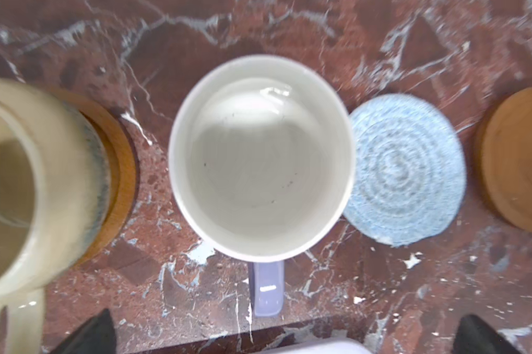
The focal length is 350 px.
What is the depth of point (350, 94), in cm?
26.7
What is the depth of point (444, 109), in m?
0.279
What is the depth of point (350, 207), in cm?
25.6
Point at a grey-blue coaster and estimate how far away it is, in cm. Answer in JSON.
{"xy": [408, 191], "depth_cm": 26.4}
